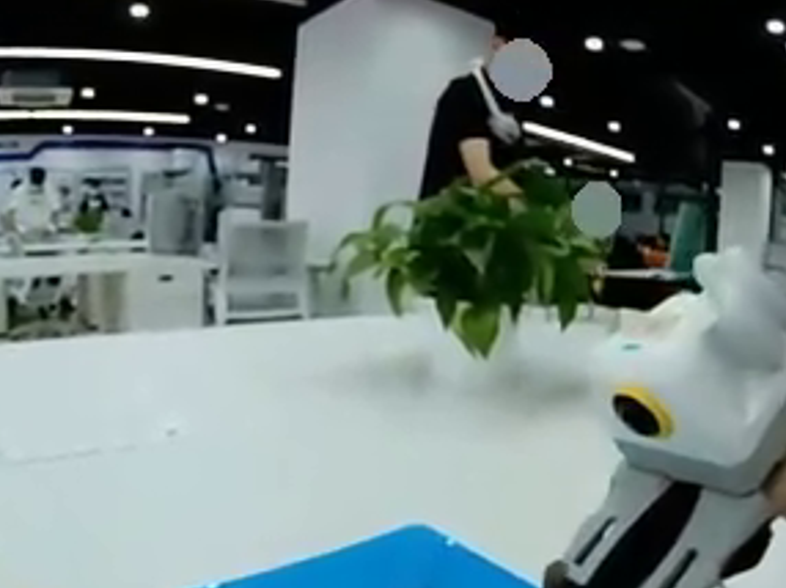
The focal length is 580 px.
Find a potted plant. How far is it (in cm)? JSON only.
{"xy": [485, 251], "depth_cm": 72.2}
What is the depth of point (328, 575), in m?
0.303
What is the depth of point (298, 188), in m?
3.736
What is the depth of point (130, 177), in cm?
484.3
